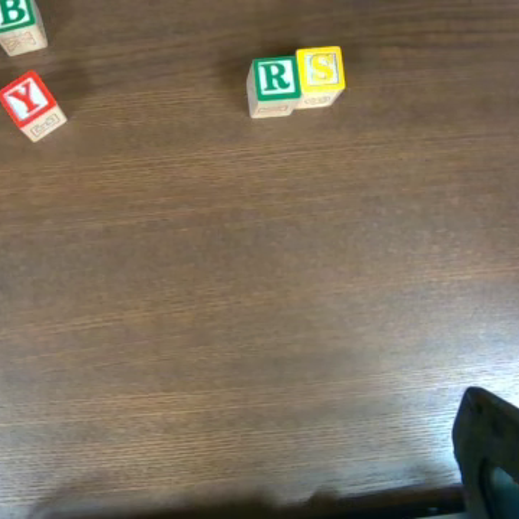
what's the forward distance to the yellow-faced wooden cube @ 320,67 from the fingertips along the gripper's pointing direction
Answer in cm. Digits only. 26.8
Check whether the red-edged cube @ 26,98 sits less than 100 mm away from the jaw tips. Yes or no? No
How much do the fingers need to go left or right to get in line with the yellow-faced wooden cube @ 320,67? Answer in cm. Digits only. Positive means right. 8.4
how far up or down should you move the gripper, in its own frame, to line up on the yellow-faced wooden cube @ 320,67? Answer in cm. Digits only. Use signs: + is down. -5.1
